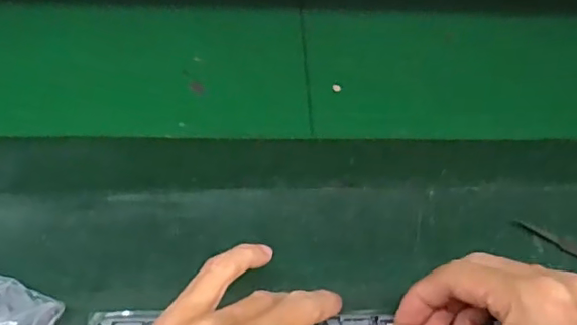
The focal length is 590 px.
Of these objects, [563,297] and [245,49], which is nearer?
[563,297]

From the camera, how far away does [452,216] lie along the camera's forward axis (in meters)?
0.395

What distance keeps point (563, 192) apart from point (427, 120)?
10.6cm

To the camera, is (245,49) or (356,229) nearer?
(356,229)

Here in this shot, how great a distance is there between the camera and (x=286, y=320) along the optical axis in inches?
10.63

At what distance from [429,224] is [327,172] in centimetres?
7.6

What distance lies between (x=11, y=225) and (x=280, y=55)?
226 mm

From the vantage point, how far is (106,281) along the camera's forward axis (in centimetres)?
35.6

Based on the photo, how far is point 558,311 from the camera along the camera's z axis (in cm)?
25.0

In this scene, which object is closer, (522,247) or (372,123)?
(522,247)

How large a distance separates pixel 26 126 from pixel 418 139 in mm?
271

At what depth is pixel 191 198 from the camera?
15.17 inches

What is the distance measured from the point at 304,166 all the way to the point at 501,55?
8.02 inches

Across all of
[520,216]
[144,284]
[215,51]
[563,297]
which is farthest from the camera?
[215,51]

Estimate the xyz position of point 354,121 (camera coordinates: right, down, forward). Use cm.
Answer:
(4.8, -3.0, 43.3)

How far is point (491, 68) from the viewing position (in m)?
0.473

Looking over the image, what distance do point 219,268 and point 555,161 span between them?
27.3 centimetres

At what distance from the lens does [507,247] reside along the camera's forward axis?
0.388 metres

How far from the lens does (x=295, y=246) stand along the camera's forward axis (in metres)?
0.375

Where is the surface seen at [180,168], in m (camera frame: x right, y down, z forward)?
(-0.072, 0.004, 0.393)

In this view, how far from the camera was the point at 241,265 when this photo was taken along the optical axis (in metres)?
0.296

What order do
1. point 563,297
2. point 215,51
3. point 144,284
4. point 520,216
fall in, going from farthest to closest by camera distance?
point 215,51 → point 520,216 → point 144,284 → point 563,297

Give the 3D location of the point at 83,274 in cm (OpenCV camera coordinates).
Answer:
(-12.3, 6.7, 35.6)
